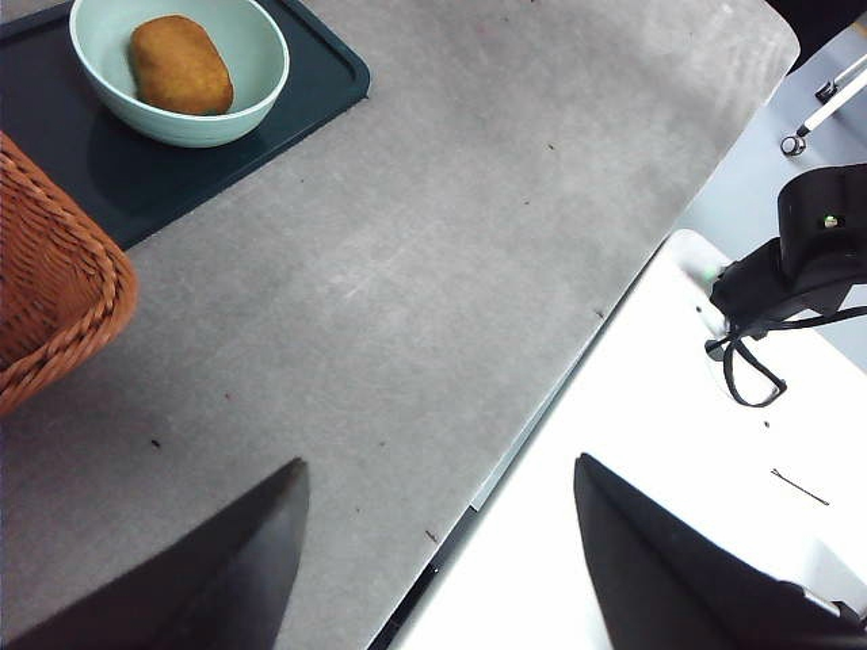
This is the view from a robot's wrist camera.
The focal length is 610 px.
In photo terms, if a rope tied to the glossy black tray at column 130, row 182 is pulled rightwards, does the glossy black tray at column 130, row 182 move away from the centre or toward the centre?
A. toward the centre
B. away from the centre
A
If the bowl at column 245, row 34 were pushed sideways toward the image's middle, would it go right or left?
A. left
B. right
B
